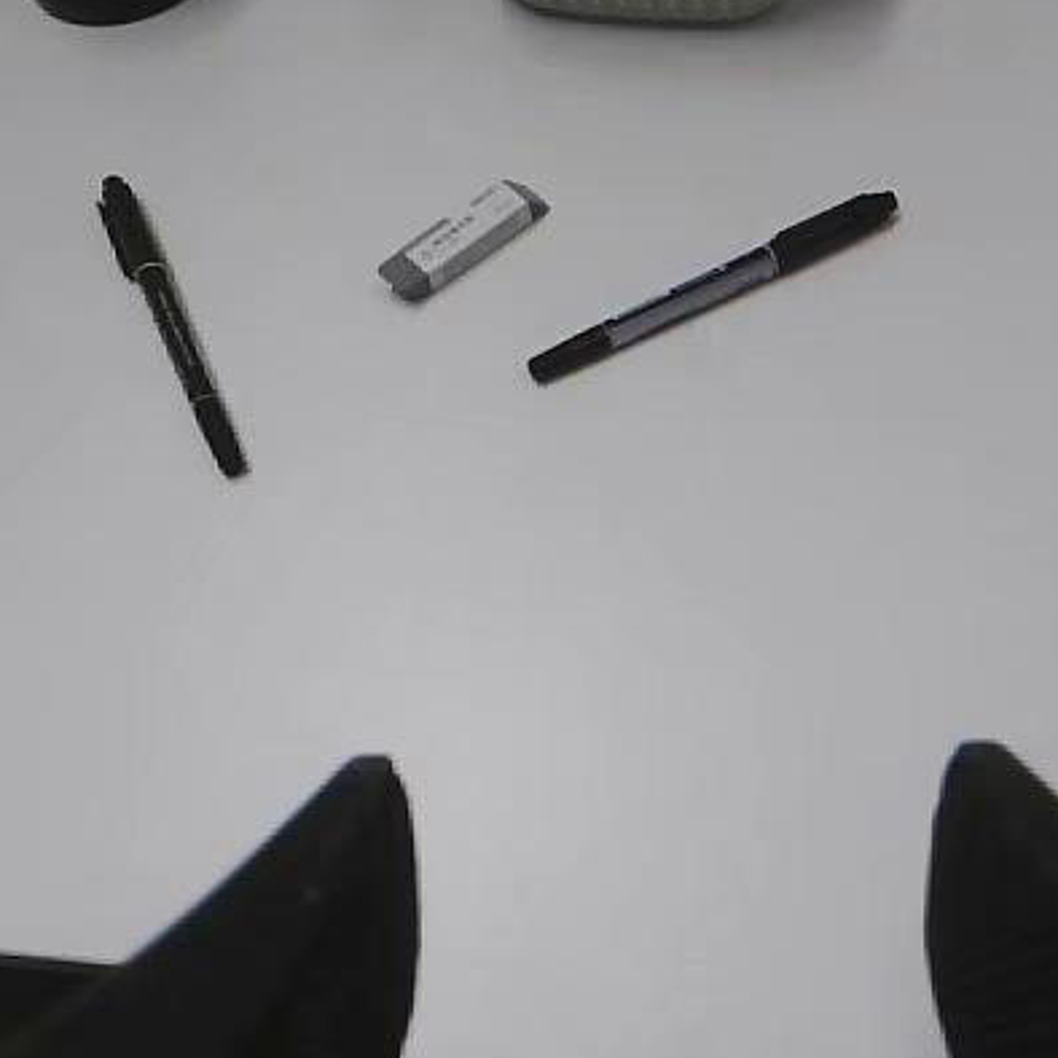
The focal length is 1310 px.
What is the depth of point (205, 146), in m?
0.487
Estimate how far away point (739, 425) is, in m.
0.410
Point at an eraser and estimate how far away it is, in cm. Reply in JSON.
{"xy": [465, 243], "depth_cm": 44.3}
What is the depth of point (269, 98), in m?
0.499
